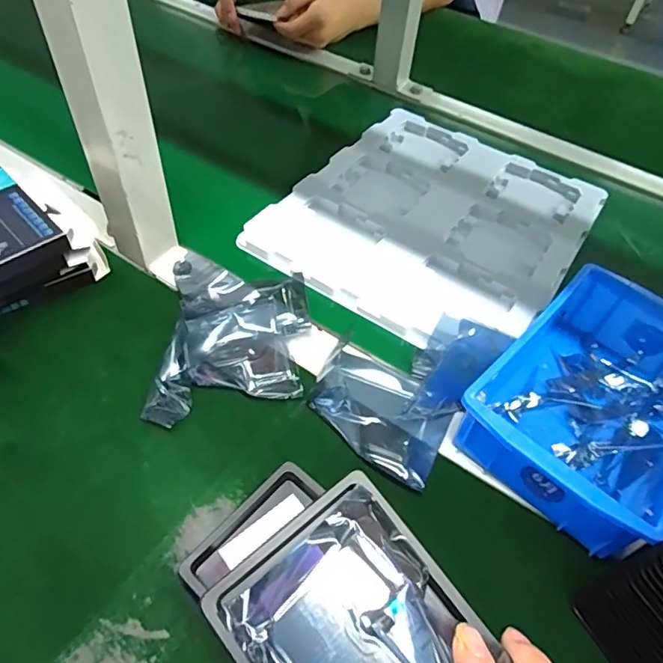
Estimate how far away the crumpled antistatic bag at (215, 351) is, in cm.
40.9
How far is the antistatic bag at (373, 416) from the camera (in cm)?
39.1
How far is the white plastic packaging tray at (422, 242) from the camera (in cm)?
53.1
